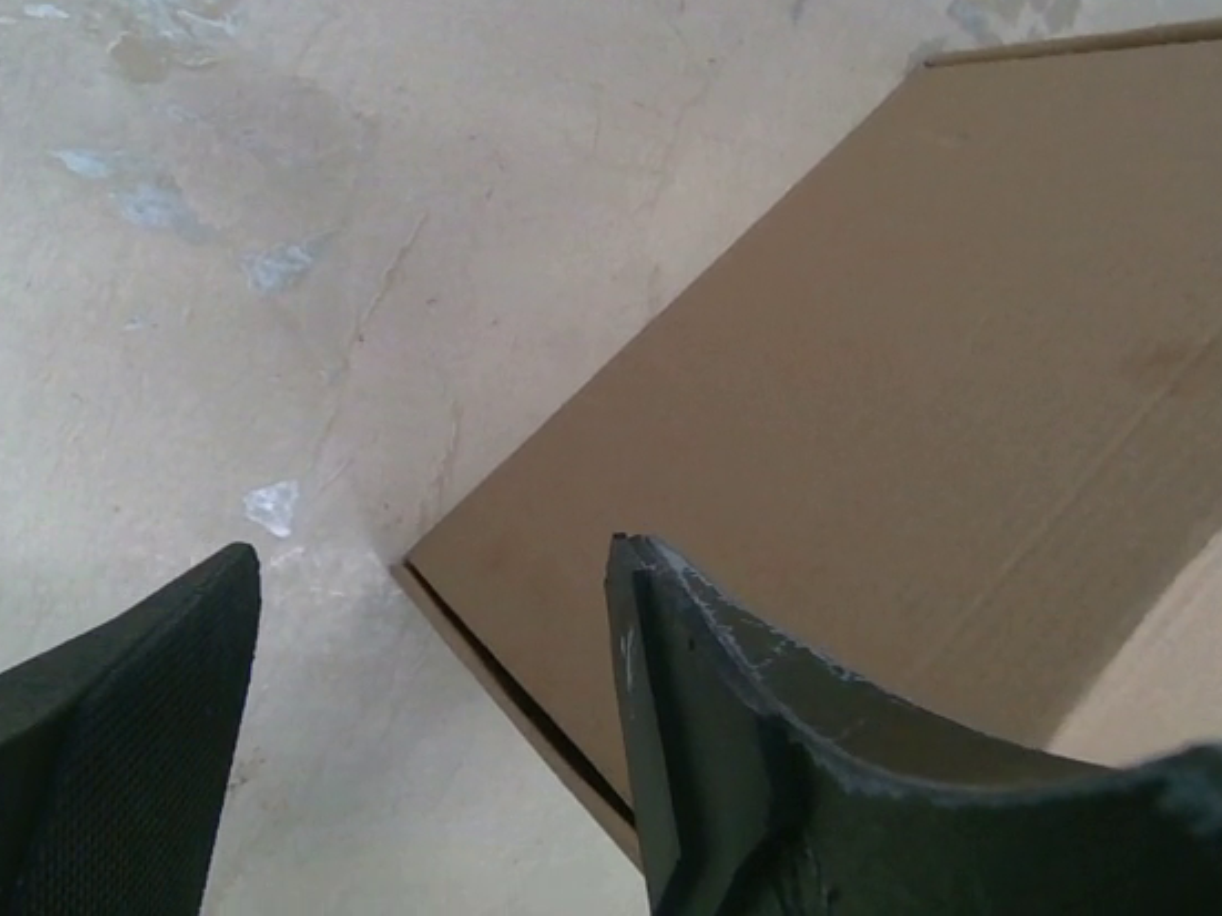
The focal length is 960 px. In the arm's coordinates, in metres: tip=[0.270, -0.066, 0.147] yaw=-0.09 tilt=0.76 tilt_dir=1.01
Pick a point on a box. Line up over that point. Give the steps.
Box: pixel (1010, 418)
Going straight down, the gripper lands at: (272, 397)
Gap right in the image ~ 0.128 m
Gap up in the image ~ 0.010 m (measured parallel to the ground, though from here the point appears below the landing spot)
Image right, in the arm's axes = (cos(yaw), sin(yaw)) = (cos(-0.09), sin(-0.09)) = (0.996, -0.090)
Image up, in the arm's axes = (-sin(yaw), cos(yaw)) = (0.090, 0.996)
Move = gap right * image right + gap up * image up = 0.128 * (0.996, -0.090) + 0.010 * (0.090, 0.996) = (0.128, -0.002) m
Goal = tip + move = (0.270, -0.066) + (0.128, -0.002) = (0.398, -0.068) m
Distance to move = sqrt(0.128**2 + (-0.002)**2) = 0.128 m
Lined up before moving (within 0.02 m)? 0.128 >= 0.02, so no
